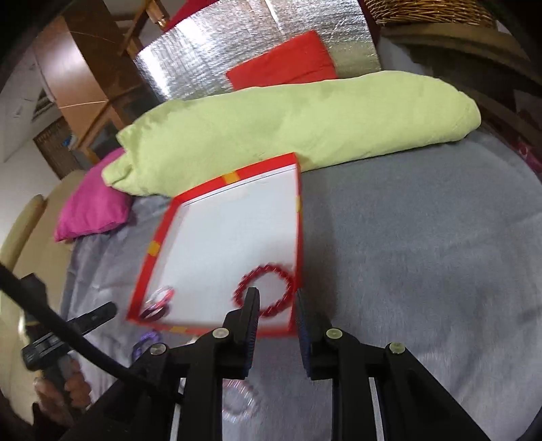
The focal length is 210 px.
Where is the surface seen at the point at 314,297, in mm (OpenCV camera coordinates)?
(37, 54, 185)

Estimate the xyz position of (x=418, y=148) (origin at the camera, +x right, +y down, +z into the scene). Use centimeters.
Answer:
(23.1, -14.6, 25.1)

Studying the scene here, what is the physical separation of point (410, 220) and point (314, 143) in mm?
176

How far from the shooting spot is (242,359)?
2.72 inches

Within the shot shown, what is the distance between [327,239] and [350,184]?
95mm

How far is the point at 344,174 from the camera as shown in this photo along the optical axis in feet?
0.903

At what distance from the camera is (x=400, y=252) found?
0.177 meters

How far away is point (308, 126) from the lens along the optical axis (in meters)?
0.275

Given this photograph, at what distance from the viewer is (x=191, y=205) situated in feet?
1.269

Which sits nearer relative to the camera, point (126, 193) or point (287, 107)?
point (287, 107)

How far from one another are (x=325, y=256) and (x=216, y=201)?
0.229 meters

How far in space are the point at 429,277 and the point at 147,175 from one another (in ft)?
1.609

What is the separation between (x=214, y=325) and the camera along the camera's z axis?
204mm

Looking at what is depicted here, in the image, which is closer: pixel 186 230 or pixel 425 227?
pixel 425 227

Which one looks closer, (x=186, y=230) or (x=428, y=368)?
(x=428, y=368)

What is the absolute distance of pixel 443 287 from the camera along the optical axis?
0.137 m

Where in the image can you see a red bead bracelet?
(266,288)

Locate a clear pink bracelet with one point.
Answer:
(239, 402)

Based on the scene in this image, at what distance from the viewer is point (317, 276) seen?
0.197 metres
